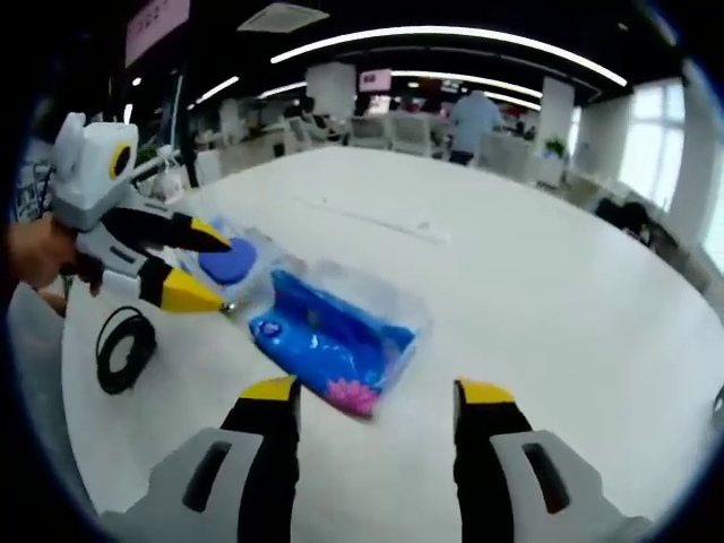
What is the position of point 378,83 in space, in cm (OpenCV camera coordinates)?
(8.6, -271.0, 257.7)

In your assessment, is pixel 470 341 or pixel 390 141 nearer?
pixel 470 341

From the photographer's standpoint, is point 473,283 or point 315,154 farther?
point 315,154

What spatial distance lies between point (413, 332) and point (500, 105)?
5583 mm

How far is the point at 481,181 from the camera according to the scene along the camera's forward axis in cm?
62.7

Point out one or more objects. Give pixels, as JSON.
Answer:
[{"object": "black cable coil", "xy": [122, 351]}]

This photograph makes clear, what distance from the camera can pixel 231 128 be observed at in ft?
12.52

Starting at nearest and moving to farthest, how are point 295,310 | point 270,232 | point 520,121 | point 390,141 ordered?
point 295,310
point 270,232
point 390,141
point 520,121

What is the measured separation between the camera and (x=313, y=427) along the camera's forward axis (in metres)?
0.14

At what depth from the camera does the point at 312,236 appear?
0.33 meters

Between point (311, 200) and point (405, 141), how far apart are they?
2.26 m

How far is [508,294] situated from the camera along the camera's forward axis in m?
0.25

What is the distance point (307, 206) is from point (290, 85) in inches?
219.52

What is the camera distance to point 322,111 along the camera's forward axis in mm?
4164

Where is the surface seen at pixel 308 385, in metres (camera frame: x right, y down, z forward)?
(-0.048, 0.082, 0.161)

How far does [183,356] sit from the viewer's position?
16.8 cm

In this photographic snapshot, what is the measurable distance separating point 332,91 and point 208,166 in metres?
3.90

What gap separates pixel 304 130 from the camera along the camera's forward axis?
2051 mm
